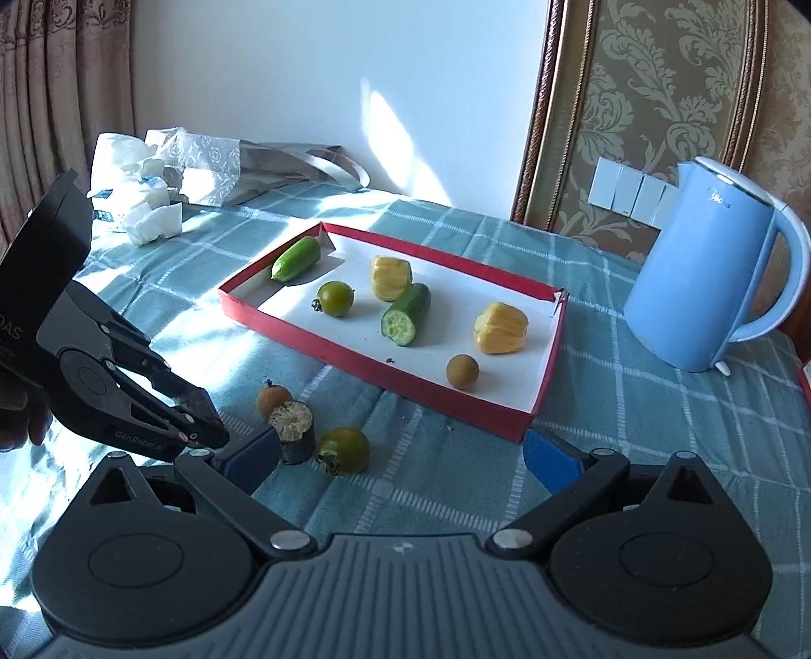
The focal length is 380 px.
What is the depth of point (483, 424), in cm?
28.0
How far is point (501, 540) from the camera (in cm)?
5.6
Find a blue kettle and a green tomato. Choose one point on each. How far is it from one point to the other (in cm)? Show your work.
Blue kettle: at (691, 296), depth ≈ 32.6 cm
Green tomato: at (336, 298), depth ≈ 35.4 cm
Gap across the image ≈ 37.9 cm
Depth gap = 35.4 − 32.6 = 2.8 cm
Straight-line distance = √(gap across the image² + depth gap²) = √(37.9² + 2.8²) = 38.0 cm
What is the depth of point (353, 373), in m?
0.314
